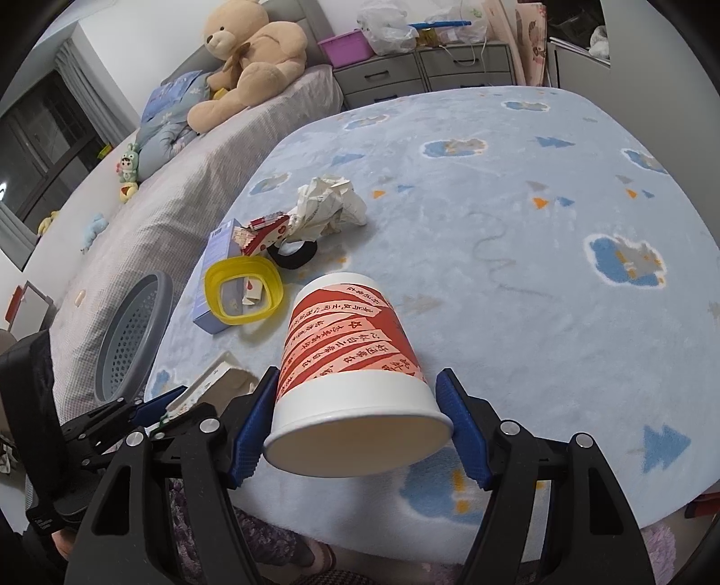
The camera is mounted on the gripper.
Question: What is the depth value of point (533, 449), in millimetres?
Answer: Maybe 59 millimetres.

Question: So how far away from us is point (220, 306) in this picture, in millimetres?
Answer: It's 226 millimetres away.

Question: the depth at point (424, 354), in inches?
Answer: Estimated at 6.9 inches.

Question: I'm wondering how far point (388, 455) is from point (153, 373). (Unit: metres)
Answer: ~0.323 metres

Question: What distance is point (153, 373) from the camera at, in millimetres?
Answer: I'd estimate 266 millimetres.

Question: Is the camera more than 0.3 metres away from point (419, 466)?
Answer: no

